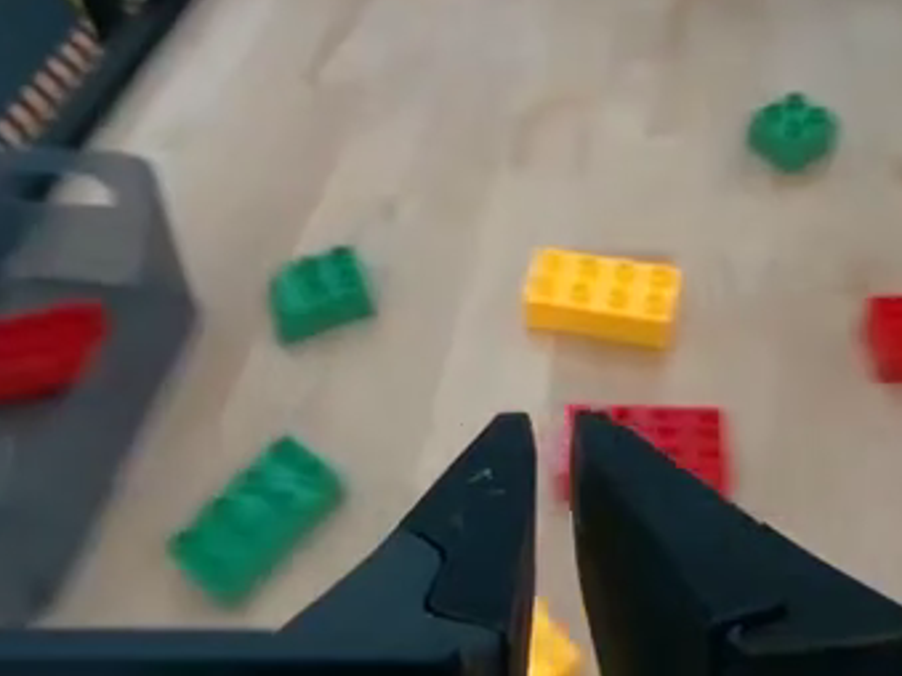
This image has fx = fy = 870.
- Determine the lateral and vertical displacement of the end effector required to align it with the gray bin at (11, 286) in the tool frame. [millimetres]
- left 247 millimetres and down 81 millimetres
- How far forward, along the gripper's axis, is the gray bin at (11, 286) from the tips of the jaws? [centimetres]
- 32.3 centimetres
